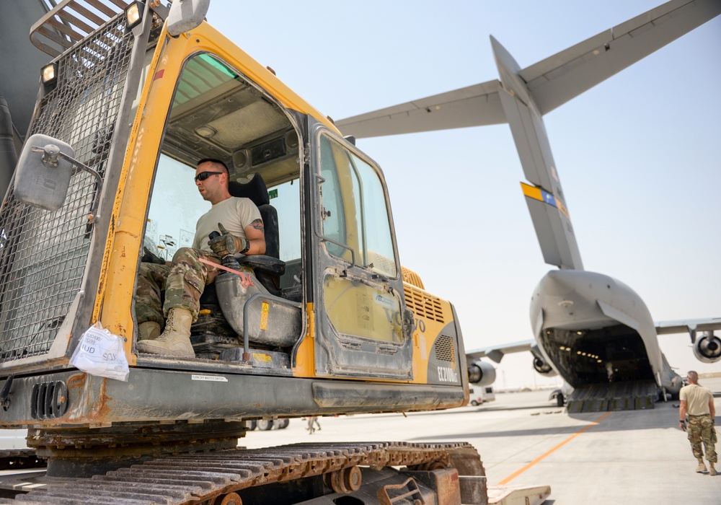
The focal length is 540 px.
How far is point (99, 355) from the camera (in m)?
2.016
